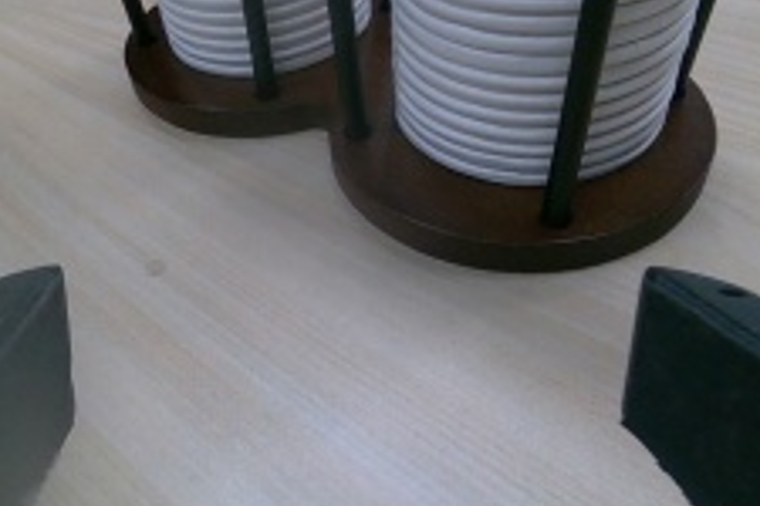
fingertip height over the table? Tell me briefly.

The drop is 0.060 m.

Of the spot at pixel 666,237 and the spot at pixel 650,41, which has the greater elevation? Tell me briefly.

It's the spot at pixel 650,41.

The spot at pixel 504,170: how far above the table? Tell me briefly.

It's 0.018 m up.

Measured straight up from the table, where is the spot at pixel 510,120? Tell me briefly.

It's 0.033 m up.

